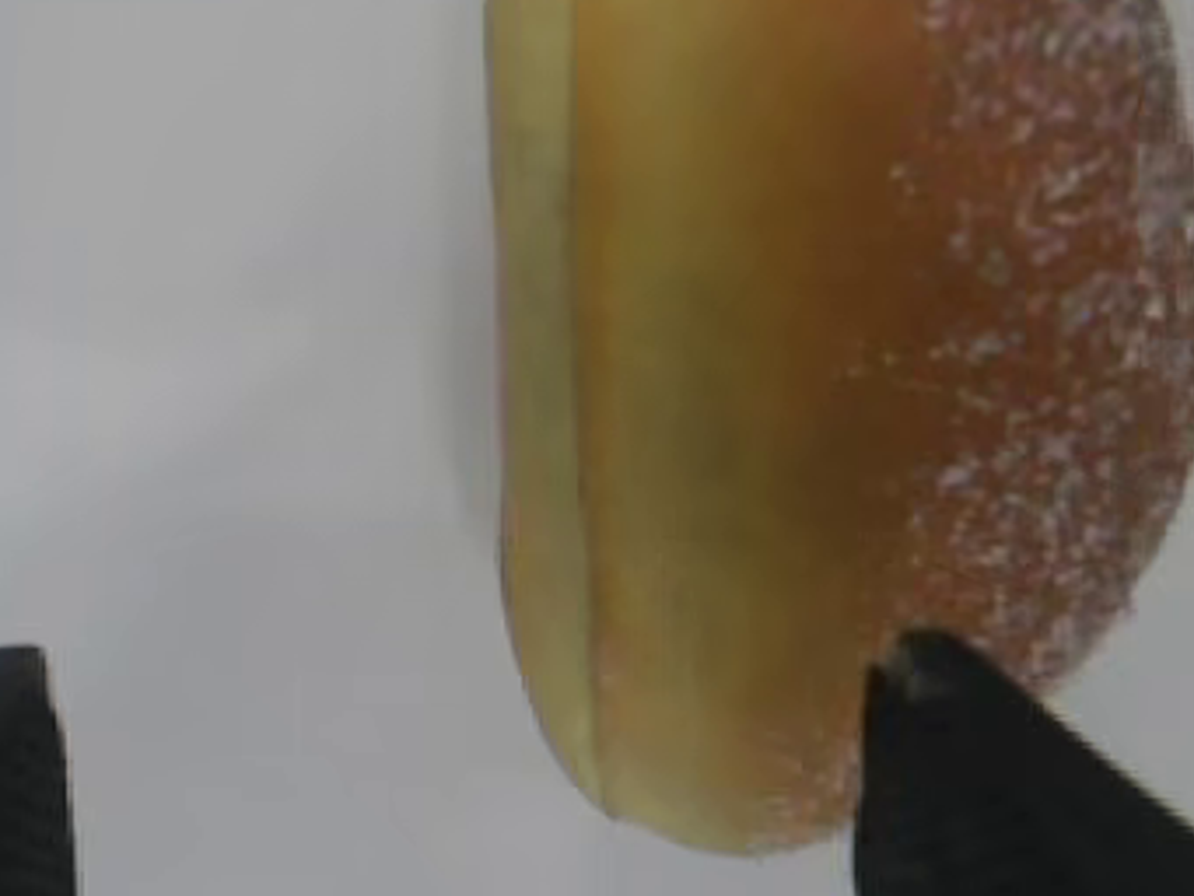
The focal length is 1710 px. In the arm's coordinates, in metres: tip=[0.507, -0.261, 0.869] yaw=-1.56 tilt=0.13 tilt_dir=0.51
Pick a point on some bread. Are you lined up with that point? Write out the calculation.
Bread: pixel (835, 225)
Spot straight below the gripper: (474, 470)
Offset right in the image ≈ 0.027 m
Offset up in the image ≈ 0.030 m
Image right, in the arm's axes = (cos(yaw), sin(yaw)) = (cos(-1.56), sin(-1.56)) = (0.011, -1.000)
Image up, in the arm's axes = (-sin(yaw), cos(yaw)) = (1.000, 0.011)
Move = offset right · image right + offset up · image up = 0.027 · (0.011, -1.000) + 0.030 · (1.000, 0.011) = (0.030, -0.027) m
Goal = tip + move = (0.507, -0.261) + (0.030, -0.027) = (0.537, -0.288) m
Distance to move = √(0.030² + (-0.027)²) = 0.040 m
Lined up (within 0.02 m)? 0.040 ≥ 0.02, so no
